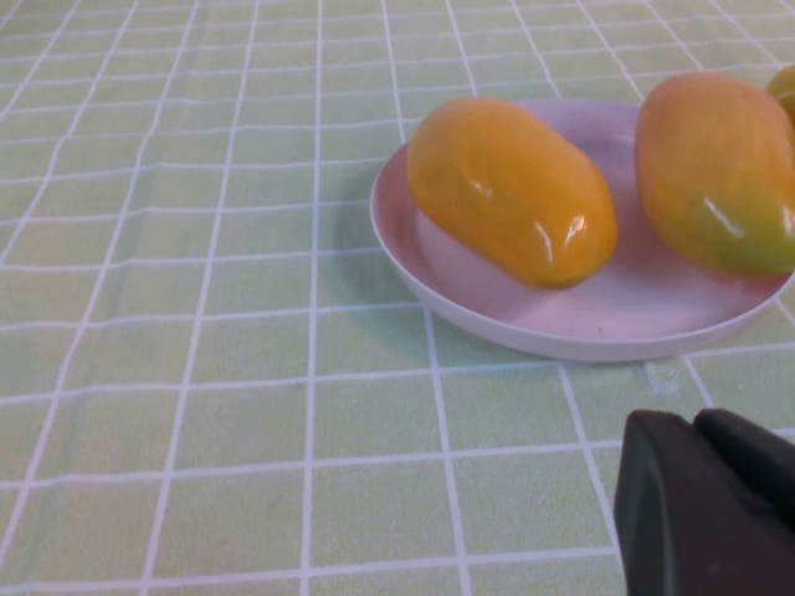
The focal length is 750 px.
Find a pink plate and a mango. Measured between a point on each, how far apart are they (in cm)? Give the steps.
Pink plate: pixel (650, 304), depth: about 31.6 cm
Mango: pixel (495, 176), depth: about 30.1 cm
Offset across the image: about 8.4 cm
Depth offset = 31.6 - 30.1 = 1.5 cm
Total distance = sqrt(offset across the image^2 + depth offset^2) = sqrt(8.4^2 + 1.5^2) = 8.5 cm
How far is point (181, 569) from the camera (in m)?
0.235
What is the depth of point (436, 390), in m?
0.287
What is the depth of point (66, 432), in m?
0.277
